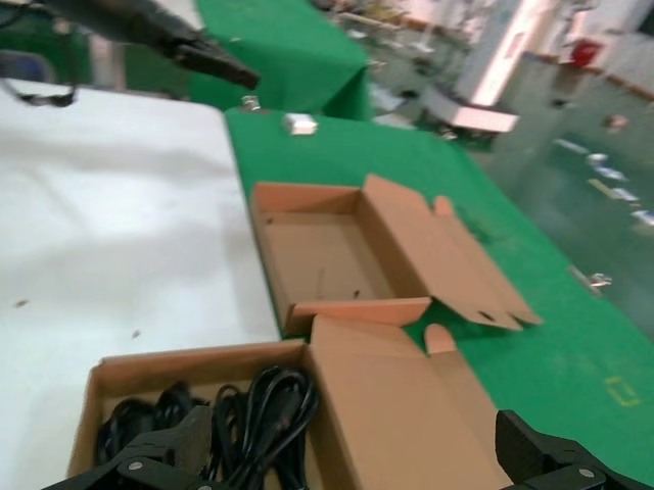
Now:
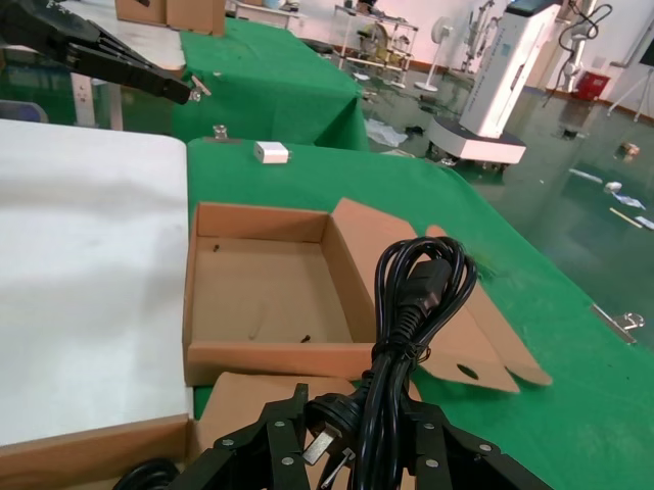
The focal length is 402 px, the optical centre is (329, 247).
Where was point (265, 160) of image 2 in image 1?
[294, 132]
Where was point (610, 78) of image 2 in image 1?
[605, 45]
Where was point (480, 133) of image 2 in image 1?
[475, 100]
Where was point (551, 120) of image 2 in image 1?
[542, 88]
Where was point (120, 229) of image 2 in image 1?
[188, 193]
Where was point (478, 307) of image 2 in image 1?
[483, 266]
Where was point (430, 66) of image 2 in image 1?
[425, 25]
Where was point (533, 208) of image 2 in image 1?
[520, 177]
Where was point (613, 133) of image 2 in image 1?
[601, 103]
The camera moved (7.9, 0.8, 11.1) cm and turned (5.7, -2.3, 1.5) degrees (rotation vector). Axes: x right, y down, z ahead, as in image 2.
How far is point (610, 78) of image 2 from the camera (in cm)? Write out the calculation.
Same point in image 1: (605, 45)
Lens distortion: small
Without the rotation = (605, 45) rotated by (-5.7, 2.3, -1.5) degrees = (611, 81)
Disparity in y = 81 - 78 = 3 px, too small to triangulate
Depth ≈ 606.5 cm
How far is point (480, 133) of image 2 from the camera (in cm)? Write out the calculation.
Same point in image 1: (475, 100)
Lens distortion: small
Without the rotation = (475, 100) rotated by (-5.7, 2.3, -1.5) degrees = (485, 138)
Disparity in x = 485 - 480 = 5 px, too small to triangulate
Depth ≈ 311.2 cm
